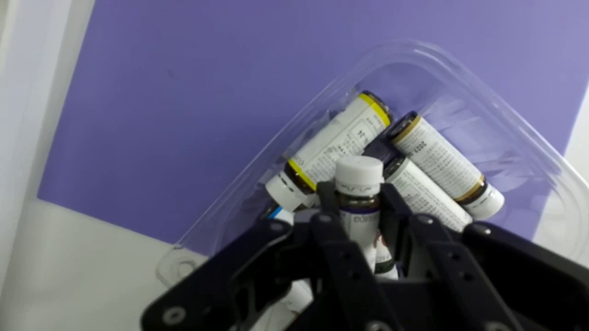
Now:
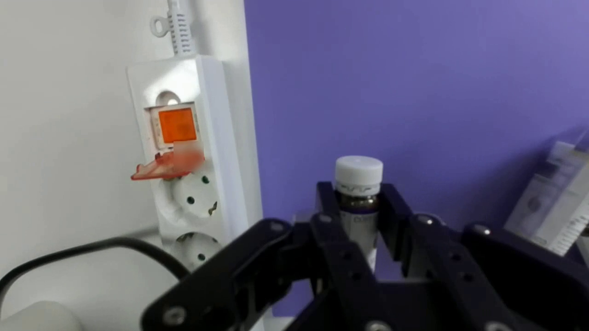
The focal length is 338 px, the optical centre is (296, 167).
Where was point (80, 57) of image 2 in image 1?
out of view
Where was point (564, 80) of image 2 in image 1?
[387, 57]
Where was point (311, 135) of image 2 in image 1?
[151, 18]
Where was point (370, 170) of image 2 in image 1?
moved
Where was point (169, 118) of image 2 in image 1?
out of view
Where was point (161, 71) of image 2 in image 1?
out of view
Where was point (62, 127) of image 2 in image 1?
out of view
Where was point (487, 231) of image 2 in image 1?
on the gripper
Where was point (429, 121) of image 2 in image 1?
[264, 48]
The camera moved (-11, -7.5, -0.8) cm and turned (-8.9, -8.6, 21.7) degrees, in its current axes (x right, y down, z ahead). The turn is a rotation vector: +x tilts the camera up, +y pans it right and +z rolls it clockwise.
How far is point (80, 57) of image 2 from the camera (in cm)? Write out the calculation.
Match in image 1: out of view, so can't triangulate
Depth ≈ 24.0 cm
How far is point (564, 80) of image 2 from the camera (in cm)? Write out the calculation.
Match in image 1: (387, 57)
Lens distortion: small
Without the rotation = (387, 57) rotated by (8.9, 8.6, -21.7) degrees = (387, -50)
Shift in x = 387 − 564 = -177 px
Pixels from centre = 387 − 296 = 91 px
Depth = (focal length × move right − pixels from centre × move ahead) / shift = (338 × (-11) − 91 × (-0.8)) / (-177) = (-3718 − (-72.8)) / (-177) = -3645.2 / (-177) = 20.6 cm
